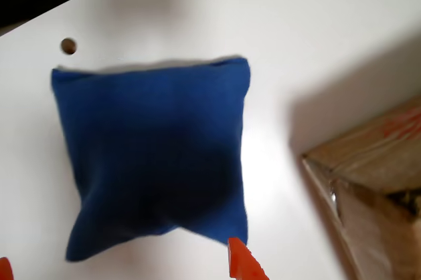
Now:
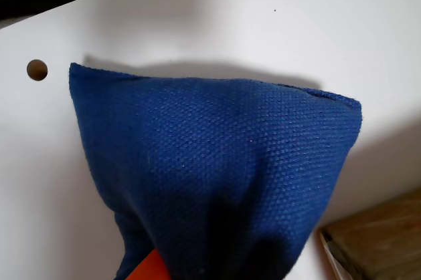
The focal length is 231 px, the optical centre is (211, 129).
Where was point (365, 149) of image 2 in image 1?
[333, 91]
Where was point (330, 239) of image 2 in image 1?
[306, 157]
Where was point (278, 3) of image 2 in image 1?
out of view
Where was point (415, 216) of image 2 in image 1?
[371, 132]
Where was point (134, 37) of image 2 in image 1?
[154, 19]
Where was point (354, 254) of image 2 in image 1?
[324, 161]
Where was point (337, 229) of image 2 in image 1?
[315, 152]
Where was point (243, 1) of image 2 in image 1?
out of view
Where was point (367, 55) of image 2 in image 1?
[327, 18]
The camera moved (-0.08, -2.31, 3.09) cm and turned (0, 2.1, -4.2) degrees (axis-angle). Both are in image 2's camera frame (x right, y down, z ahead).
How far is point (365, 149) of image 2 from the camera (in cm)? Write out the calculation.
Same point in image 1: (333, 91)
Lens distortion: small
Corrected for the turn = (333, 91) rotated by (0, -2.1, 4.2) degrees = (325, 100)
Parallax in y = 100 - 149 = -49 px
Pixels from centre = 100 - 129 = -29 px
Depth = (focal length · move down - pixels from centre · move ahead) / parallax = (231 · (-2.31) - (-29) · 3.09) / (-49) = (-533.61 - (-89.61)) / (-49) = -444 / (-49) = 9.1 cm
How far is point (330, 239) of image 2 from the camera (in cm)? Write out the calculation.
Same point in image 1: (306, 157)
Lens distortion: small
Corrected for the turn = (306, 157) rotated by (0, -2.1, 4.2) degrees = (294, 163)
Parallax in y = 163 - 239 = -76 px
Pixels from centre = 163 - 129 = 34 px
Depth = (focal length · move down - pixels from centre · move ahead) / parallax = (231 · (-2.31) - 34 · 3.09) / (-76) = (-533.61 - 105.06) / (-76) = -638.67 / (-76) = 8.4 cm
